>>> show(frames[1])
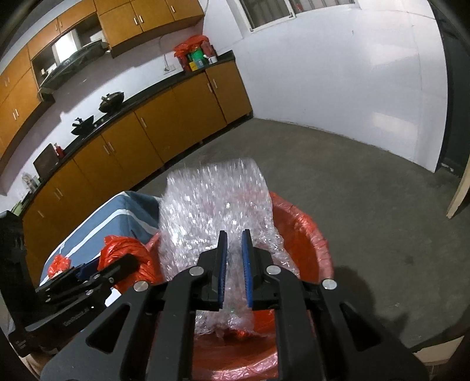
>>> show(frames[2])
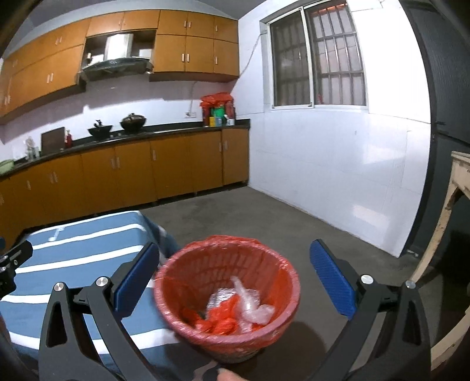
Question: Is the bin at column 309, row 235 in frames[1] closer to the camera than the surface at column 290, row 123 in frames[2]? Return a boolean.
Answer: true

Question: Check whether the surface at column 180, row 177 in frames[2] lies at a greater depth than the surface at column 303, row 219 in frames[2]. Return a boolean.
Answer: true

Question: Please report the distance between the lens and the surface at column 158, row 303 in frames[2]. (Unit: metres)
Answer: 0.25

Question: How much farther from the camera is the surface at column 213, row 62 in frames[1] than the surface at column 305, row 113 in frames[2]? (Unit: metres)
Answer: 0.26

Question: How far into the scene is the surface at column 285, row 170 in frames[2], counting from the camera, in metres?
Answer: 1.74

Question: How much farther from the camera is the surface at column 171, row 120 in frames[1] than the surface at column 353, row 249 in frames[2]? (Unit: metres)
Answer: 0.53

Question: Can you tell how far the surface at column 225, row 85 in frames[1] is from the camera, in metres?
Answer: 1.66

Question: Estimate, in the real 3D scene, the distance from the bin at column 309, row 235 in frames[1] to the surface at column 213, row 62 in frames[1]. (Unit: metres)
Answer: 2.09

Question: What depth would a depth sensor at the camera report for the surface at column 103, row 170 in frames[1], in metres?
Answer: 1.37

